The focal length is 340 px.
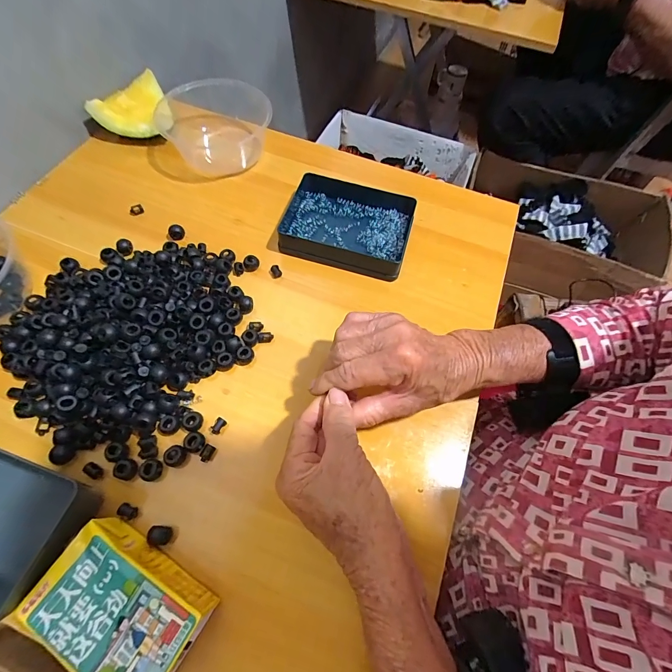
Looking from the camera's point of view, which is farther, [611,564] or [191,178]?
[191,178]

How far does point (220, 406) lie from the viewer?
32.4cm

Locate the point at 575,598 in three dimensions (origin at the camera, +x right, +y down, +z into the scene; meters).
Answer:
(0.135, 0.148, 0.190)

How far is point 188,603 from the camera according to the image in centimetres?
22.4

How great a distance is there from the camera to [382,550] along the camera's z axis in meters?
0.200

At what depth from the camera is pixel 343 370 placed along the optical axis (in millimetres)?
259

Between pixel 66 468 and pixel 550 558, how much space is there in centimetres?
37.2

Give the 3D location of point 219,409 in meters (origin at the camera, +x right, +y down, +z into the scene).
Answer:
(-0.111, 0.069, 0.322)

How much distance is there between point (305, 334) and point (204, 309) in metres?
0.107

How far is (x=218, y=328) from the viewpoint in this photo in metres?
0.348

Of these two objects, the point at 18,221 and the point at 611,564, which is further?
the point at 18,221

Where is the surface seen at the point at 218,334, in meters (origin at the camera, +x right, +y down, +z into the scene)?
(-0.120, -0.001, 0.345)

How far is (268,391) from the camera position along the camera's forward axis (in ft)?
1.098

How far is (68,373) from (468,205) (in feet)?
1.624

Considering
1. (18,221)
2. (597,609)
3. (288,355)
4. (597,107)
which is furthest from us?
(597,107)

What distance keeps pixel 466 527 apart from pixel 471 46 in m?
1.428

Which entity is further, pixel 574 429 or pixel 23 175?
pixel 23 175

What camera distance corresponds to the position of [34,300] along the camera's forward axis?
1.172ft

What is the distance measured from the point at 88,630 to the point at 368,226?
434 mm

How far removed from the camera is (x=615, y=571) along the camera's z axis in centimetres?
17.9

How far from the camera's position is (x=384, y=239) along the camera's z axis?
41.4 centimetres

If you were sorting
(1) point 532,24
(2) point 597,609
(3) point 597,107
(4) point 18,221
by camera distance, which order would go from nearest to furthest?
(2) point 597,609 → (4) point 18,221 → (3) point 597,107 → (1) point 532,24

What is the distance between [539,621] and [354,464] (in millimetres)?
149
